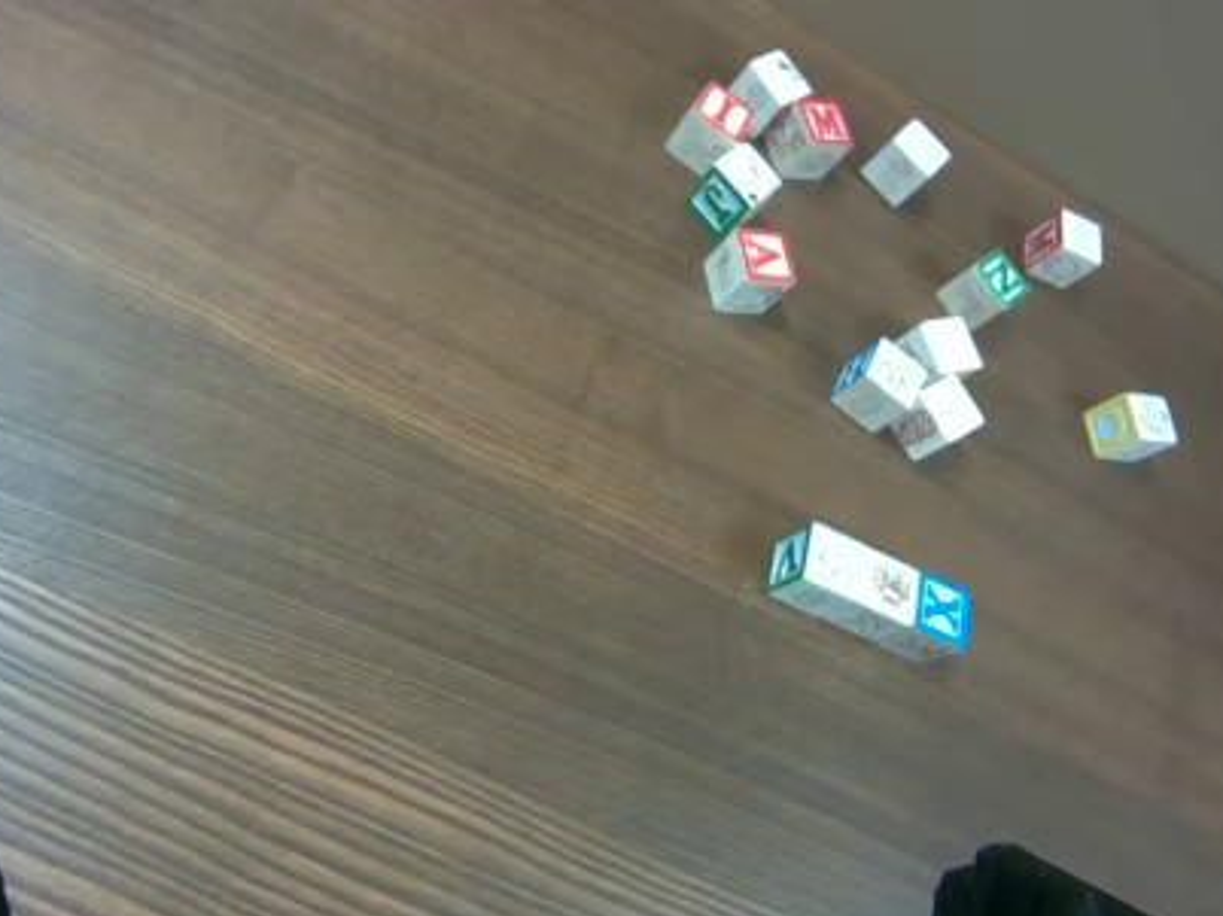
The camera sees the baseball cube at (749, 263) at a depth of 48 cm.
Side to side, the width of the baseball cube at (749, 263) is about 4 cm.
